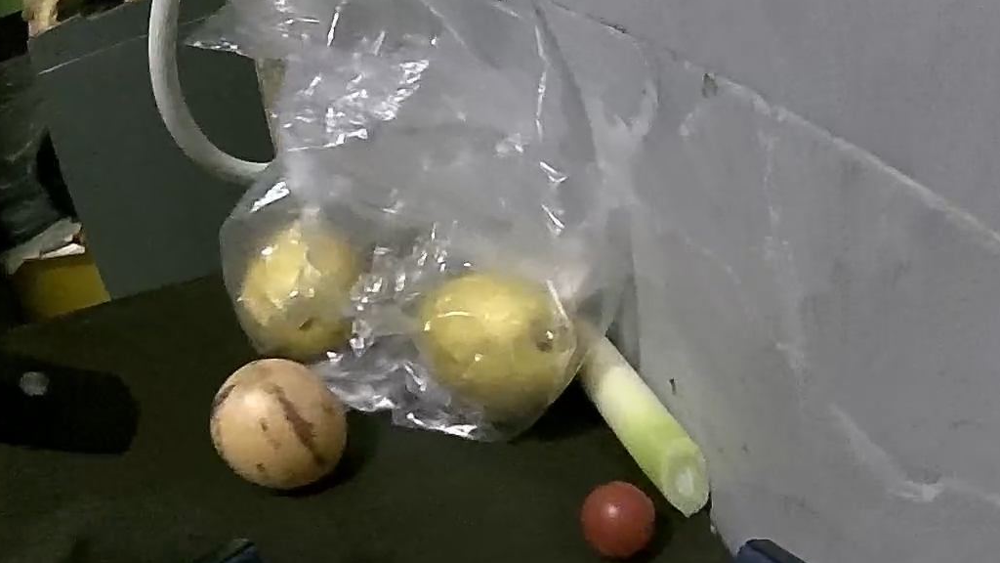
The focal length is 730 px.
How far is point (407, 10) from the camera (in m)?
0.27
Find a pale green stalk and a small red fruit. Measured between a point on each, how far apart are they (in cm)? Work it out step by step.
Pale green stalk: at (645, 426), depth ≈ 25.1 cm
Small red fruit: at (620, 522), depth ≈ 21.8 cm
Difference in the image plane ≈ 3.0 cm
Depth difference = 25.1 − 21.8 = 3.3 cm
Total distance = √(difference in the image plane² + depth difference²) = √(3.0² + 3.3²) = 4.5 cm
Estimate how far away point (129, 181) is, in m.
0.96
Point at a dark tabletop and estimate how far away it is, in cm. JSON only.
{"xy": [472, 556], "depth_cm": 23.8}
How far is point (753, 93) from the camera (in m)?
0.16
